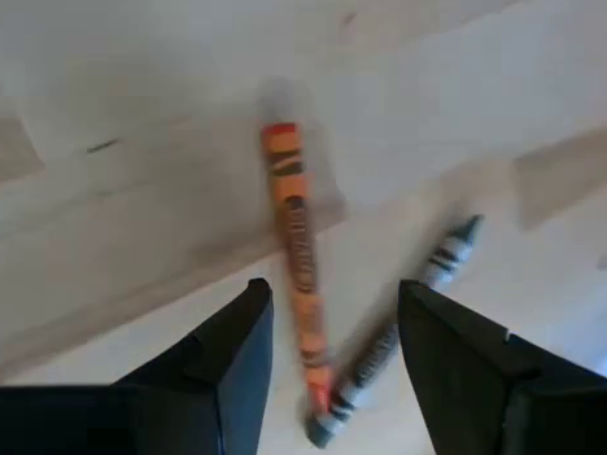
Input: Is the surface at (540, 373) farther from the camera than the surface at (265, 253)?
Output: No
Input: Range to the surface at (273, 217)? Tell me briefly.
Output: That's 120 mm.
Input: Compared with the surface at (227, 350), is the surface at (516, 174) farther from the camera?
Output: Yes
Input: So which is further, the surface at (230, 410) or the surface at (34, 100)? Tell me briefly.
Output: The surface at (34, 100) is more distant.
